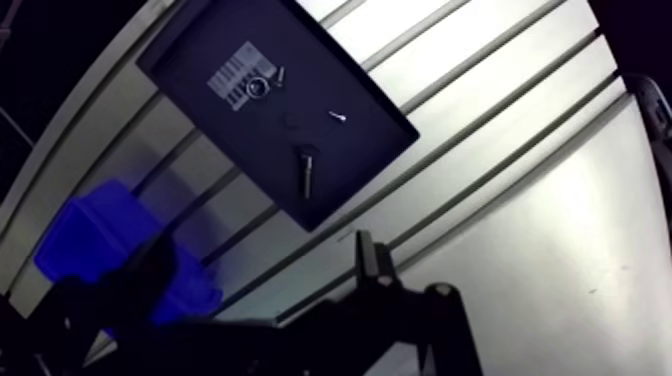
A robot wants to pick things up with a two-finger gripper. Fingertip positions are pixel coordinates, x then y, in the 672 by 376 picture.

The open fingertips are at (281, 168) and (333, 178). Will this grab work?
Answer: Yes

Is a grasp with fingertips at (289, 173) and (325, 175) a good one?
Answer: Yes

